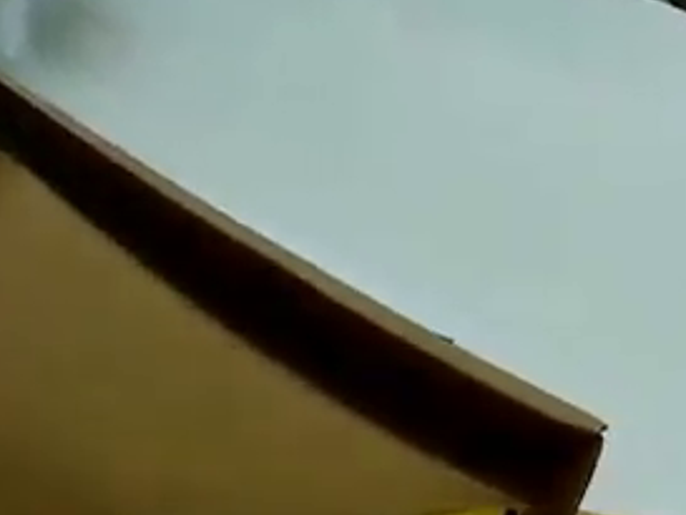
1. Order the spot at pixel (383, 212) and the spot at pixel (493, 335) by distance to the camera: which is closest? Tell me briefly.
The nearer one is the spot at pixel (493, 335).
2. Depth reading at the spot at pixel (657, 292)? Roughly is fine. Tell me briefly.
It's roughly 305 millimeters from the lens.
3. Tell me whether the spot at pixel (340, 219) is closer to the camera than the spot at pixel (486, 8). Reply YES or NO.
YES.
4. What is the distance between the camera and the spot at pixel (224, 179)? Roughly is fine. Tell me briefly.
It's roughly 390 millimeters from the lens.
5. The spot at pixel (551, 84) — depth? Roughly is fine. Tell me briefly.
439 millimeters from the camera.
